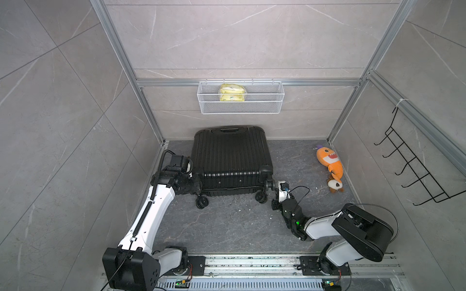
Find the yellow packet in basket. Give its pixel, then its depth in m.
(229, 92), 0.895 m
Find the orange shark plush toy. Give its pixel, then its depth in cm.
(327, 157), 103.1 cm
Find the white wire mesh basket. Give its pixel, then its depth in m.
(223, 97), 0.882 m
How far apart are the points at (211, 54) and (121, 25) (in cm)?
38.9
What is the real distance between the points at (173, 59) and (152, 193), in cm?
68.6
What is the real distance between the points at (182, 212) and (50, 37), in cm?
79.8
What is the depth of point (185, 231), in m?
0.848
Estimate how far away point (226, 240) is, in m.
0.820
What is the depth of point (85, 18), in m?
0.645
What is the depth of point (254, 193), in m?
0.945
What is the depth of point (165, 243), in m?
0.817
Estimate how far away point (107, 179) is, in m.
0.765
